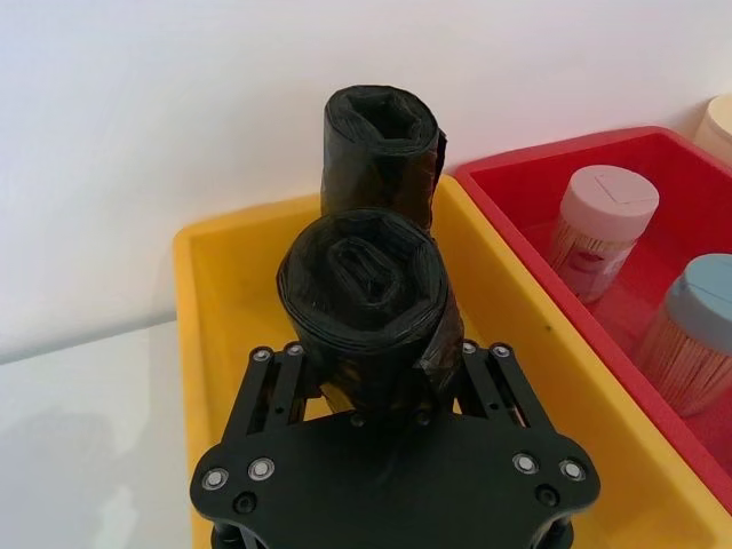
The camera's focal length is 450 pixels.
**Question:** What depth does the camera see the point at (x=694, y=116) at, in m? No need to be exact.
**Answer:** About 0.37 m.

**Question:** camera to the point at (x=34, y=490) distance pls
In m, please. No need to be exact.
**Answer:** About 0.24 m.

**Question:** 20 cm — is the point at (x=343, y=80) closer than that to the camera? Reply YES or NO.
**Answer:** NO.

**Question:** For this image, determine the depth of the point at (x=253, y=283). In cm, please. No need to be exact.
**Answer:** About 30 cm.

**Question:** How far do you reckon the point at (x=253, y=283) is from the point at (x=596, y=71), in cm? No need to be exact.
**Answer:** About 27 cm.

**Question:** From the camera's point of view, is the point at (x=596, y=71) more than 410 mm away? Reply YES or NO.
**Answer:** NO.

